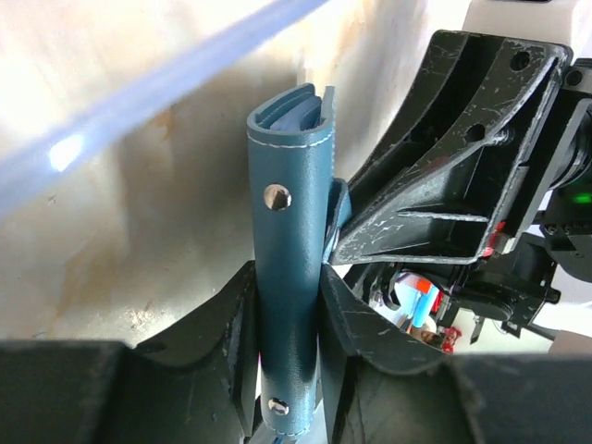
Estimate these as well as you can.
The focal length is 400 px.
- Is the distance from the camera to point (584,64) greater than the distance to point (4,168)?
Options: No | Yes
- Yes
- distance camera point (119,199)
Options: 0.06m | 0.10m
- 0.10m
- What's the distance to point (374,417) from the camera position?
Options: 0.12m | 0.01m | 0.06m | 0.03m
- 0.06m
